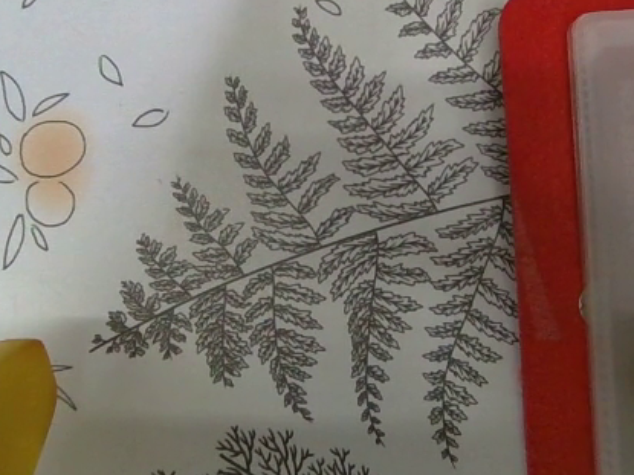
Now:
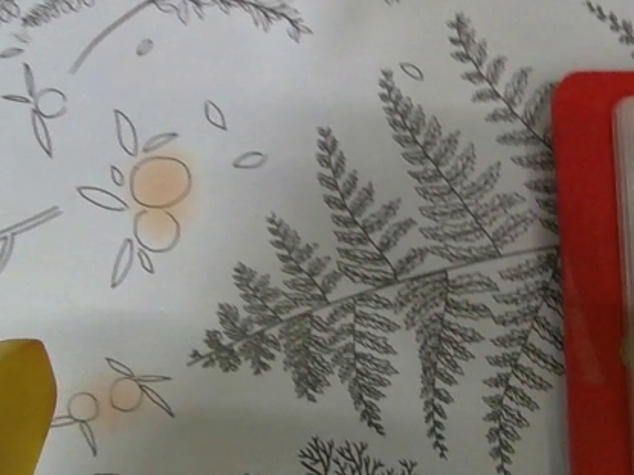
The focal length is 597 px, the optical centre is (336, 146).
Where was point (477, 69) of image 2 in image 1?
[403, 0]
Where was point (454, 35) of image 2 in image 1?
out of view
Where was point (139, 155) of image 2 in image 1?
[28, 119]
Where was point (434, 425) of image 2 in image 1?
[368, 407]
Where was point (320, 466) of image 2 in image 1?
[241, 459]
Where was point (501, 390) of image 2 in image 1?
[444, 364]
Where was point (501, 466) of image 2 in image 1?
[447, 451]
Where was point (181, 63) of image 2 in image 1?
[70, 14]
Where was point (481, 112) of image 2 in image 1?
[410, 48]
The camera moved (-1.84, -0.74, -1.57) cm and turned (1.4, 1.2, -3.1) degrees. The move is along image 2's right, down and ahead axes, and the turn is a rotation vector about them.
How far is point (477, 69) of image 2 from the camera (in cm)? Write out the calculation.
In image 1: (403, 0)
Lens distortion: small
Without the rotation = (403, 0) rotated by (-1.4, -1.2, 3.1) degrees = (397, 19)
Shift in x = 397 - 477 = -80 px
Pixels from centre = 397 - 336 = 61 px
Depth = (focal length * move right - pixels from centre * move ahead) / shift = (597 * (-1.84) - 61 * (-1.57)) / (-80) = (-1098.48 - (-95.77)) / (-80) = -1002.71 / (-80) = 12.5 cm
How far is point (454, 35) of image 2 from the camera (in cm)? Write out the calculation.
In image 1: out of view, so can't triangulate
Depth ≈ 12.8 cm
